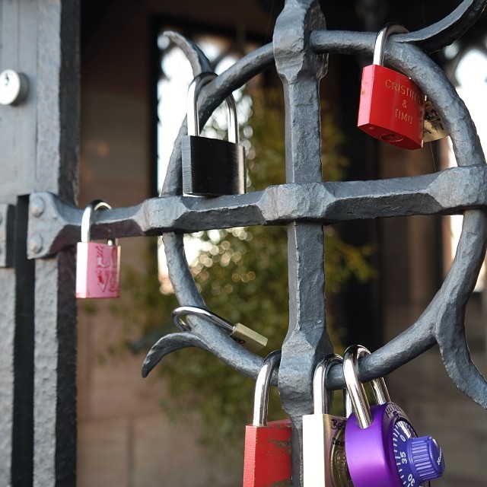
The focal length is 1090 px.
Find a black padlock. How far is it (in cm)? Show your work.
Location: (211, 154)
Endpoints: (200, 74), (218, 195)
Span in the image = √((218 - 200)² + (195 - 74)²) = 122 px
Real span ≈ 7.0 cm
Depth = focal length × real span / span in the image = 1090 × 7.0 / 122 = 62.5 cm
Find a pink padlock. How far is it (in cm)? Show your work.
Location: (97, 261)
Endpoints: (92, 202), (100, 297)
Span in the image = √((100 - 92)² + (297 - 202)²) = 95 px
Real span ≈ 6.0 cm
Depth = focal length × real span / span in the image = 1090 × 6.0 / 95 = 68.8 cm
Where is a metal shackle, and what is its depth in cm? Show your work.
Location: (359, 387)
Endpoints: (351, 345), (371, 423)
Span in the image = √((371 - 351)² + (423 - 345)²) = 81 px
Real span ≈ 4.1 cm
Depth = focal length × real span / span in the image = 1090 × 4.1 / 81 = 55.2 cm
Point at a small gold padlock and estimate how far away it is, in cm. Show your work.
Location: (227, 326)
Endpoints: (174, 310), (266, 343)
Span in the image = √((266 - 174)² + (343 - 310)²) = 98 px
Real span ≈ 5.6 cm
Depth = focal length × real span / span in the image = 1090 × 5.6 / 98 = 62.3 cm
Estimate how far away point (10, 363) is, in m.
0.718
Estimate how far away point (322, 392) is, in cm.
56.3
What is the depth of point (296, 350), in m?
0.583
